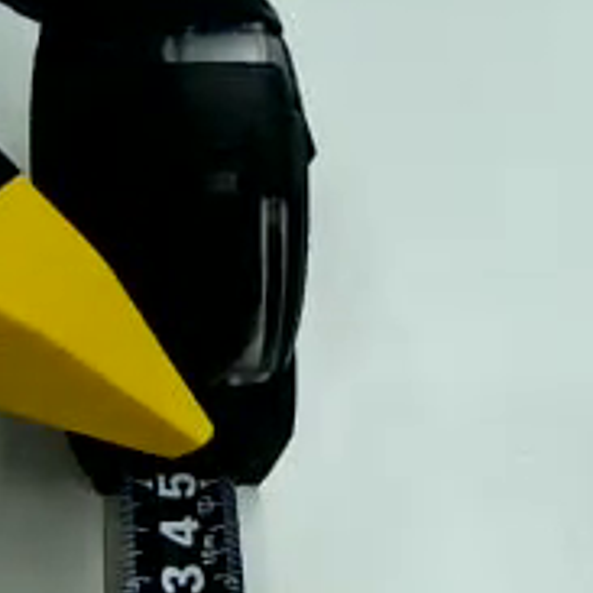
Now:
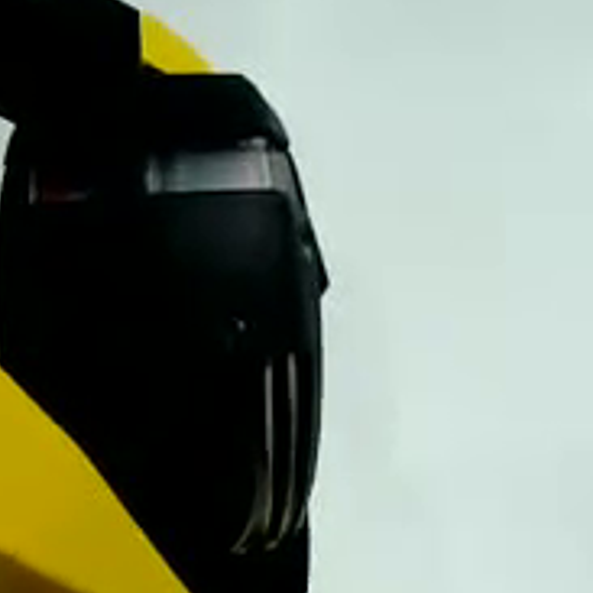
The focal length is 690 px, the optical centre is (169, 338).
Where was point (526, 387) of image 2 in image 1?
[509, 273]
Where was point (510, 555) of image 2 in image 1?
[496, 422]
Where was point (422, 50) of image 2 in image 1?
out of view
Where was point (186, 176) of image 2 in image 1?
[195, 50]
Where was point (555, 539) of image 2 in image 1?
[539, 410]
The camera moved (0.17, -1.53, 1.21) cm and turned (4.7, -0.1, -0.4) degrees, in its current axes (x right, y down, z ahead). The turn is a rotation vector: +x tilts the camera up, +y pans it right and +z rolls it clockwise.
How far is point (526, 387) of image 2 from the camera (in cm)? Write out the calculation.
In image 1: (509, 273)
Lens distortion: too large to triangulate
Depth ~ 15.8 cm
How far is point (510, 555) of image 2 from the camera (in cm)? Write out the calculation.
In image 1: (496, 422)
Lens distortion: too large to triangulate
Depth ~ 13.1 cm
